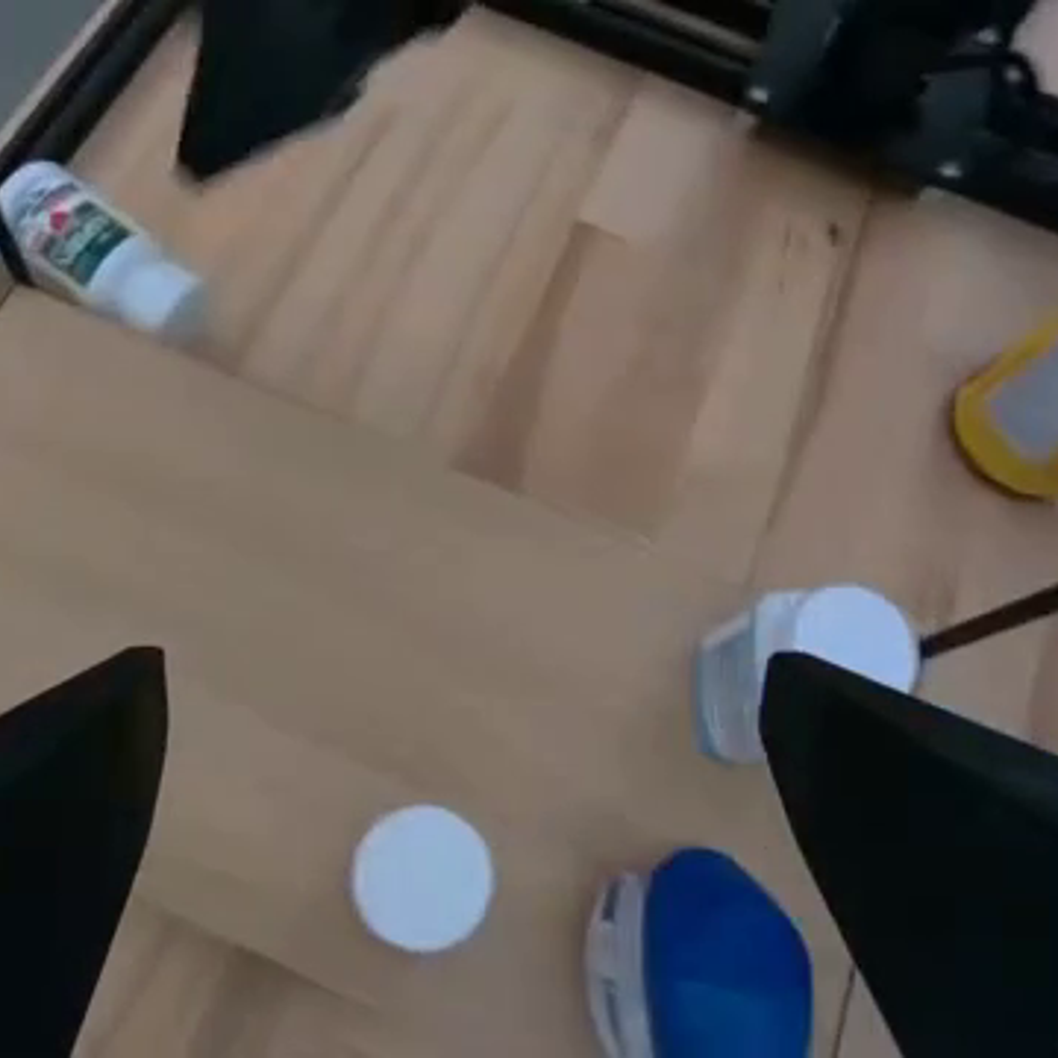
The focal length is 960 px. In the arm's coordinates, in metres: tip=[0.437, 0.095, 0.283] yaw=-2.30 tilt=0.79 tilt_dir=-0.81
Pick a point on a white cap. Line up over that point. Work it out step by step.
White cap: at (421, 862)
Spot straight below the gripper: (394, 862)
Gap right in the image ≈ 0.007 m
Gap up in the image ≈ 0.000 m
Image right, in the arm's axes = (cos(yaw), sin(yaw)) = (cos(-2.30), sin(-2.30)) = (-0.666, -0.746)
Image up, in the arm's axes = (-sin(yaw), cos(yaw)) = (0.746, -0.666)
Move = gap right * image right + gap up * image up = 0.007 * (-0.666, -0.746) + 0.000 * (0.746, -0.666) = (-0.005, -0.005) m
Goal = tip + move = (0.437, 0.095) + (-0.005, -0.005) = (0.432, 0.090) m
Distance to move = sqrt((-0.005)^2 + (-0.005)^2) = 0.007 m
Lined up before moving (within 0.02 m)? 0.007 < 0.02, so yes
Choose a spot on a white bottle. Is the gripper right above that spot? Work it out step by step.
White bottle: at (101, 263)
Spot straight below the gripper: (394, 862)
Gap right in the image ≈ -0.122 m
Gap up in the image ≈ 0.250 m
Image right, in the arm's axes = (cos(yaw), sin(yaw)) = (cos(-2.30), sin(-2.30)) = (-0.666, -0.746)
Image up, in the arm's axes = (-sin(yaw), cos(yaw)) = (0.746, -0.666)
Move = gap right * image right + gap up * image up = -0.122 * (-0.666, -0.746) + 0.250 * (0.746, -0.666) = (0.268, -0.075) m
Goal = tip + move = (0.437, 0.095) + (0.268, -0.075) = (0.705, 0.020) m
Distance to move = sqrt(0.268^2 + (-0.075)^2) = 0.278 m
Lined up (within 0.02 m)? 0.278 >= 0.02, so no
